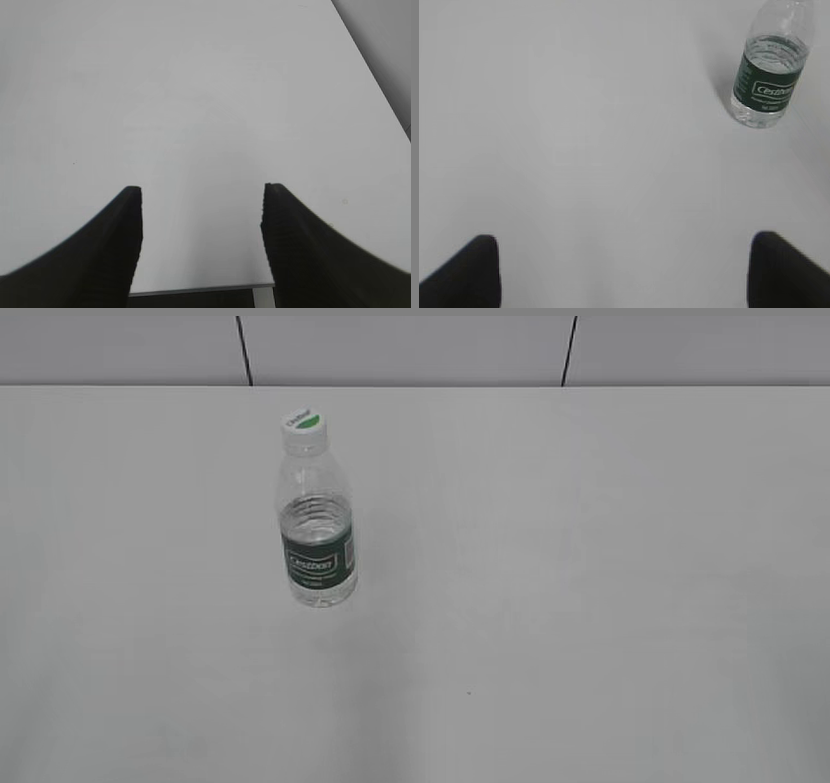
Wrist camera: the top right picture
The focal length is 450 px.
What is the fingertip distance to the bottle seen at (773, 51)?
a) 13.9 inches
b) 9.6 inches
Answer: a) 13.9 inches
